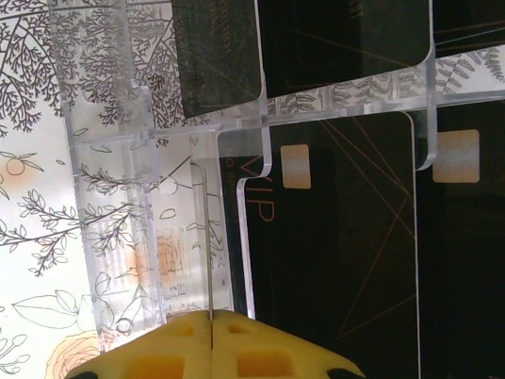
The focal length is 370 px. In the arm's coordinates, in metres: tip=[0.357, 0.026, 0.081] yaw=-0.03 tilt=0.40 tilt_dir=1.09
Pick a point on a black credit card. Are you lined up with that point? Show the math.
Black credit card: at (462, 189)
Spot straight below the gripper: (180, 259)
Error right in the picture ~ 0.045 m
Error up in the picture ~ 0.036 m
Picture right, in the arm's axes = (cos(yaw), sin(yaw)) = (cos(-0.03), sin(-0.03)) = (1.000, -0.030)
Picture up, in the arm's axes = (-sin(yaw), cos(yaw)) = (0.030, 1.000)
Move = error right * picture right + error up * picture up = 0.045 * (1.000, -0.030) + 0.036 * (0.030, 1.000) = (0.046, 0.035) m
New position = tip + move = (0.357, 0.026) + (0.046, 0.035) = (0.403, 0.061) m
Length of the move = sqrt(0.046**2 + 0.035**2) = 0.058 m
Lined up (within 0.02 m)? 0.058 >= 0.02, so no
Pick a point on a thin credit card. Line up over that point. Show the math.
Thin credit card: at (332, 211)
Spot straight below the gripper: (180, 259)
Error right in the picture ~ 0.027 m
Error up in the picture ~ 0.030 m
Picture right, in the arm's axes = (cos(yaw), sin(yaw)) = (cos(-0.03), sin(-0.03)) = (1.000, -0.030)
Picture up, in the arm's axes = (-sin(yaw), cos(yaw)) = (0.030, 1.000)
Move = error right * picture right + error up * picture up = 0.027 * (1.000, -0.030) + 0.030 * (0.030, 1.000) = (0.028, 0.029) m
New position = tip + move = (0.357, 0.026) + (0.028, 0.029) = (0.385, 0.055) m
Length of the move = sqrt(0.028**2 + 0.029**2) = 0.040 m
Lined up to begin with (within 0.02 m)? 0.040 >= 0.02, so no
